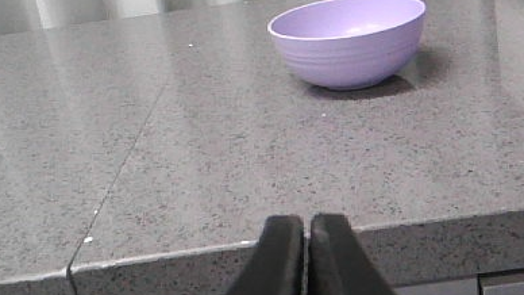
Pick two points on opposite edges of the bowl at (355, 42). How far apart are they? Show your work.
Actual size ≈ 11.6 cm
Edge pixels: (278, 52), (420, 34)
Size in pixels = √((420 - 278)² + (52 - 34)²) = 143 px
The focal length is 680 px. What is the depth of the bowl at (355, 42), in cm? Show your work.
Distance = focal length × actual size / size in pixels = 680 × 11.6 / 143 = 55.2 cm
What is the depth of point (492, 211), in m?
0.37
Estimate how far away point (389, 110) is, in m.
0.52
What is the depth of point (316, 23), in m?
0.63
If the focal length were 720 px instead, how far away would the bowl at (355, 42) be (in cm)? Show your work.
Distance = focal length × actual size / size in pixels = 720 × 11.6 / 143 = 58.4 cm
